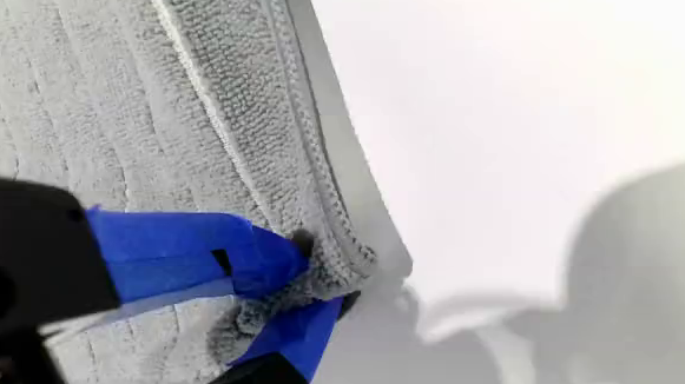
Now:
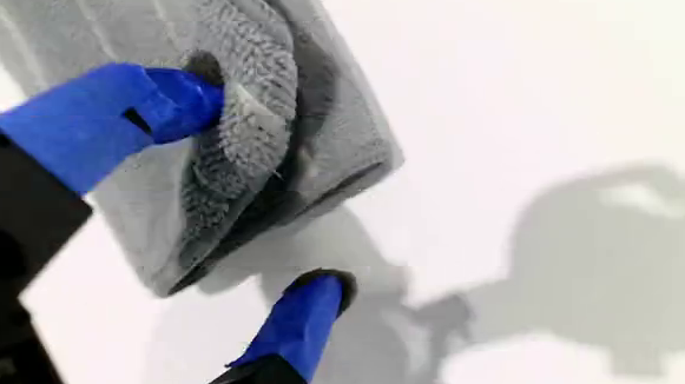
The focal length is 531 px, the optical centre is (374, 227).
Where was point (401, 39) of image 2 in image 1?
out of view
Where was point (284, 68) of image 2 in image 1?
moved
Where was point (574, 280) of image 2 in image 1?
out of view
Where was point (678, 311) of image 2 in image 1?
out of view
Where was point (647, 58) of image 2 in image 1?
out of view
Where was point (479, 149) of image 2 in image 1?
out of view
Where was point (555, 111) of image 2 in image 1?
out of view
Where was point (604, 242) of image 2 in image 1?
out of view
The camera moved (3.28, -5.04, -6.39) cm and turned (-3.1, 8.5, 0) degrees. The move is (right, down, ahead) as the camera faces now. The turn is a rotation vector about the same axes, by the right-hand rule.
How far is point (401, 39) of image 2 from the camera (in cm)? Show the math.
Match in image 1: out of view, so can't triangulate
Depth ≈ 14.6 cm
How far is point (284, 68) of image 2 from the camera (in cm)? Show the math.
Match in image 1: it moved, so can't triangulate
Depth ≈ 12.8 cm
